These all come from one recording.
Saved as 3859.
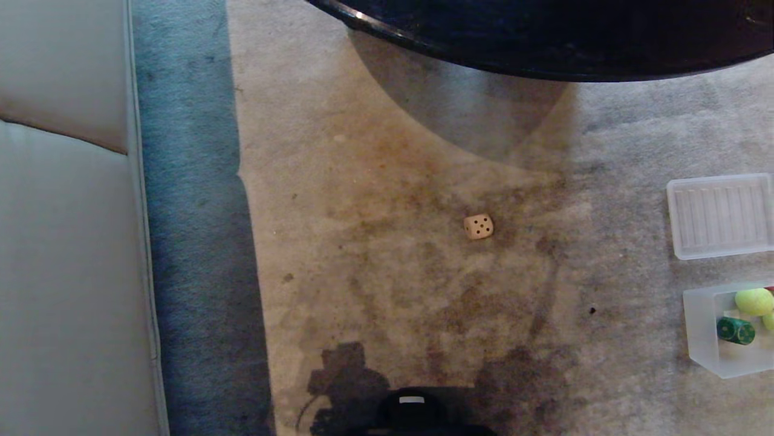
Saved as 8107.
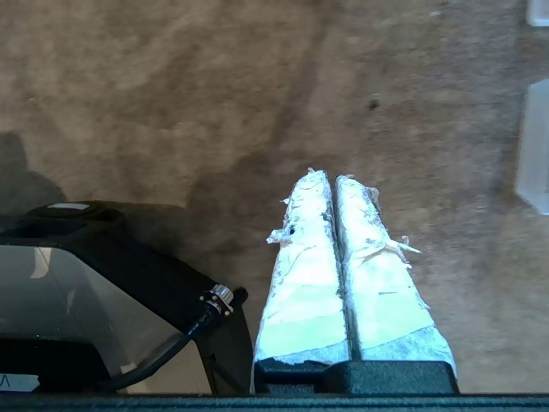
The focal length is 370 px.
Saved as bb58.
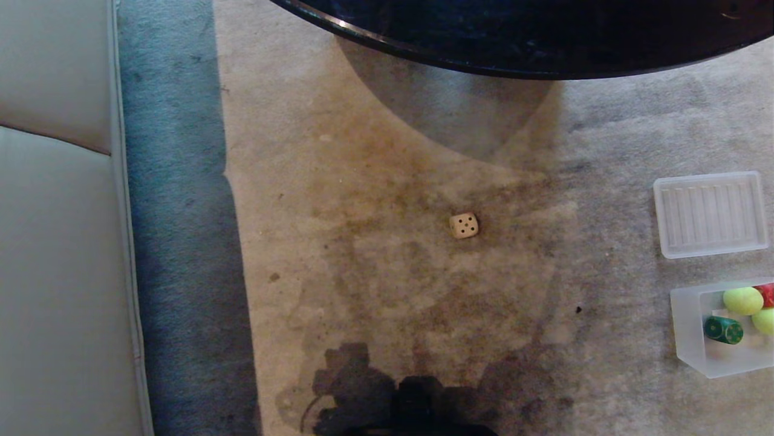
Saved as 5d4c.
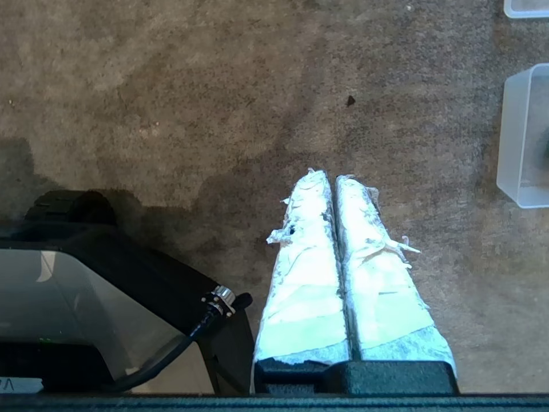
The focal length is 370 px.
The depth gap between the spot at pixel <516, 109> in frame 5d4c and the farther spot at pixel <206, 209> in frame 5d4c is 4.8 in.
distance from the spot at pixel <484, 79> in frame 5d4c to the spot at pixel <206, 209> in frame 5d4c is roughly 17.9 in
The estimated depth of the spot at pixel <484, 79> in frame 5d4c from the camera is 19.9 in.
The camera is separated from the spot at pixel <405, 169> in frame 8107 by 21.6 in.
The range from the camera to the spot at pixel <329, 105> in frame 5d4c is 21.1 in.
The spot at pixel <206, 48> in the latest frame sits 21.0 in from the camera.
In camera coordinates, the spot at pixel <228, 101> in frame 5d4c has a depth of 21.6 in.
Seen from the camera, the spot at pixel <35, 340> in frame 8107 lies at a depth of 17.3 in.
